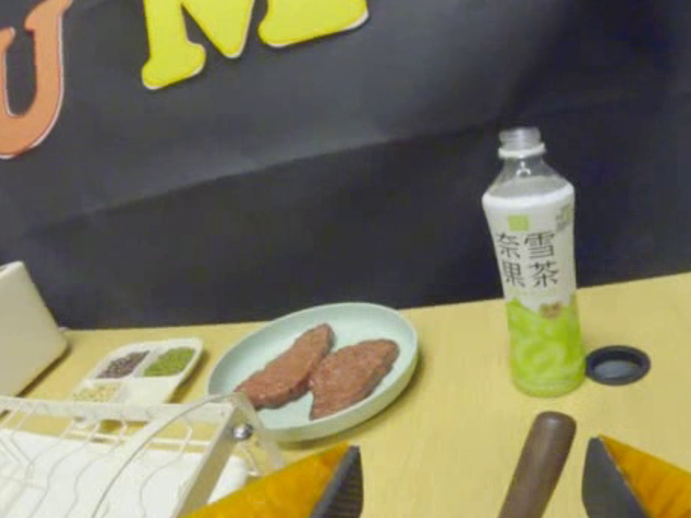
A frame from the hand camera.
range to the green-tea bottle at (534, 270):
28.9 centimeters
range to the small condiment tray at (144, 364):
54.8 centimeters
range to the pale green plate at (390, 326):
48.3 centimeters
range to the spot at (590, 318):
42.2 centimeters
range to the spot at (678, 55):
42.7 centimeters
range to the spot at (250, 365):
48.5 centimeters
